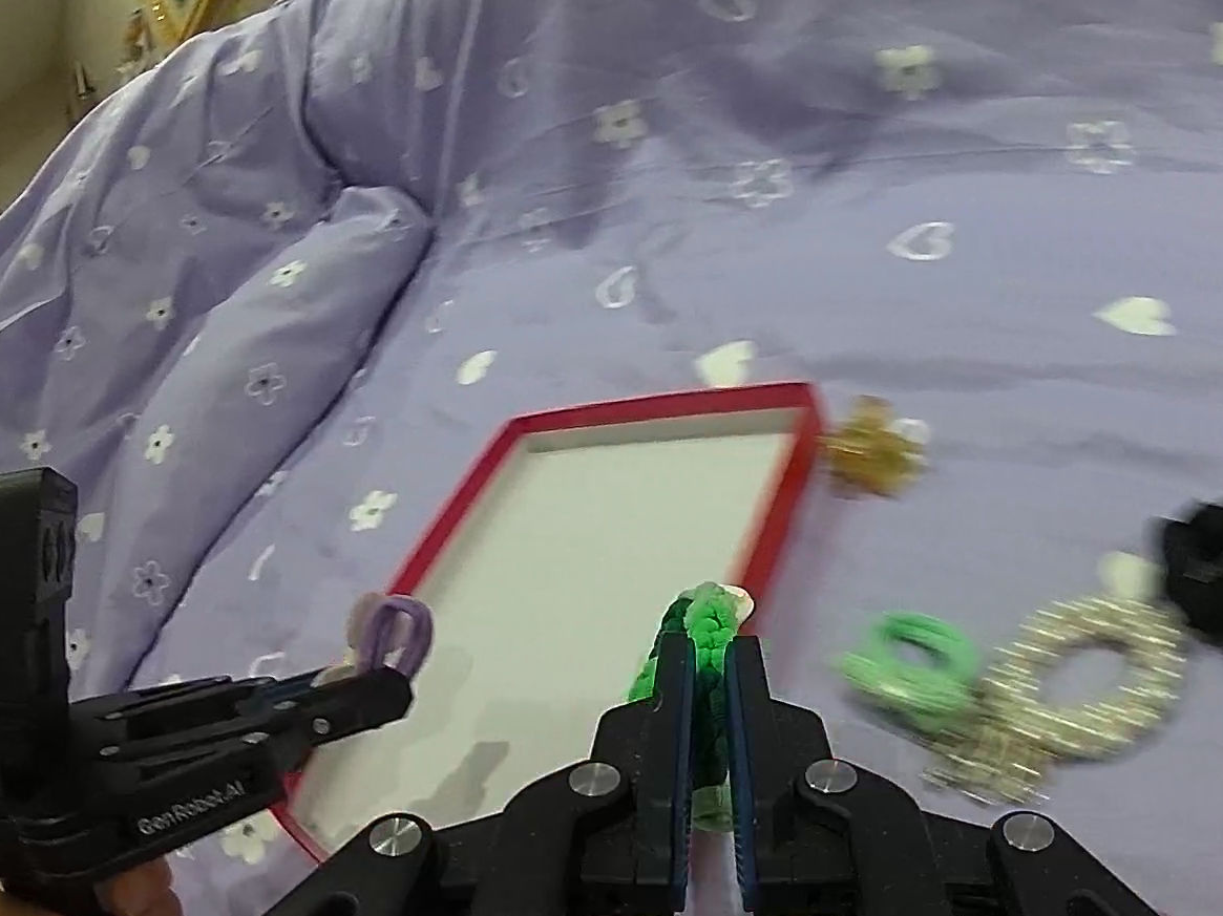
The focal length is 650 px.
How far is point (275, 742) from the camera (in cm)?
14.1
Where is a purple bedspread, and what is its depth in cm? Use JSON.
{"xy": [897, 186], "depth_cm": 38.9}
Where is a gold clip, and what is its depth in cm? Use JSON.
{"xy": [870, 453], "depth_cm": 27.2}
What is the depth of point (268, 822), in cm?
26.1
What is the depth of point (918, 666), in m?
0.21
